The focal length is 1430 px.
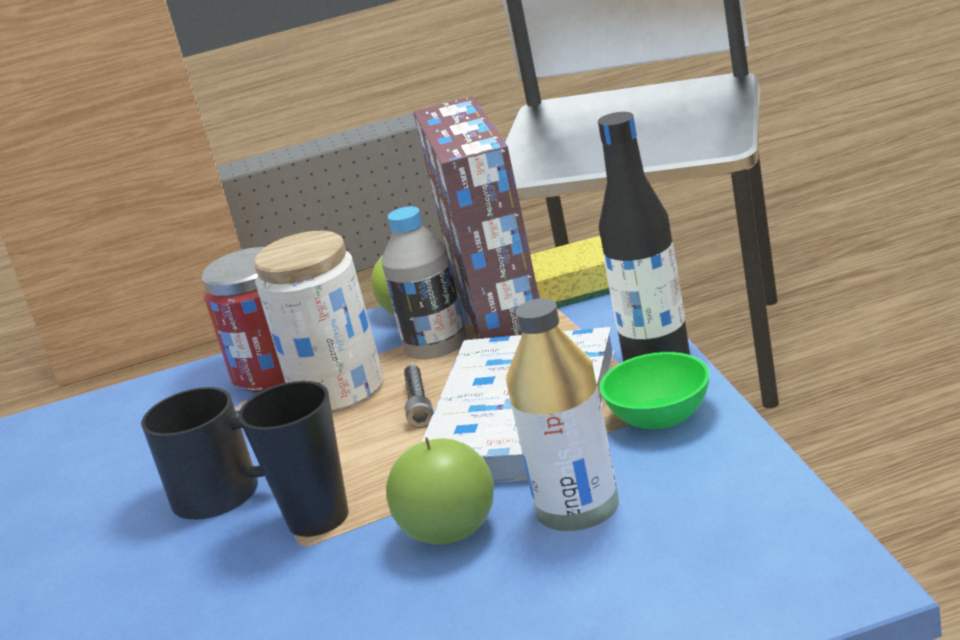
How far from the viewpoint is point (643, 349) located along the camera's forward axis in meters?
1.234

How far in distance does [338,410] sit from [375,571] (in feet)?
0.864

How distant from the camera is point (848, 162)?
3.279 m

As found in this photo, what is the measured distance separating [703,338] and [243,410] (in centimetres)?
167.2

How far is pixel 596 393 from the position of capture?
1043 millimetres

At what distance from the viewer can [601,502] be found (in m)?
1.065

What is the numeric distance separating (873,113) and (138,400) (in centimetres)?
254.7

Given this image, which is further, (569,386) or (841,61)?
(841,61)

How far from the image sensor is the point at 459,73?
458.0 cm

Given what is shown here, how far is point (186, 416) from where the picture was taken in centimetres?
122.9

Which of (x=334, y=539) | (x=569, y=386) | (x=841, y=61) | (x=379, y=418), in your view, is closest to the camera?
(x=569, y=386)

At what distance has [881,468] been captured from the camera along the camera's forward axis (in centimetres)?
218.8

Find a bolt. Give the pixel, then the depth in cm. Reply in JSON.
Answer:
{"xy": [416, 399], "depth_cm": 124.8}

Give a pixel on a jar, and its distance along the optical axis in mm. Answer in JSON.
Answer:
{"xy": [318, 316], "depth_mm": 1263}

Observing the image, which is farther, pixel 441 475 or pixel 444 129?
pixel 444 129

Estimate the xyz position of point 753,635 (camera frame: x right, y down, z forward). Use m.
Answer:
(0.177, 0.205, 0.924)

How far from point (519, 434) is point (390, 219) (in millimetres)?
344

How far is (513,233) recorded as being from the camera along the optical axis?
1301mm

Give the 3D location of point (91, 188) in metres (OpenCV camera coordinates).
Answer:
(-0.795, -0.269, 2.916)
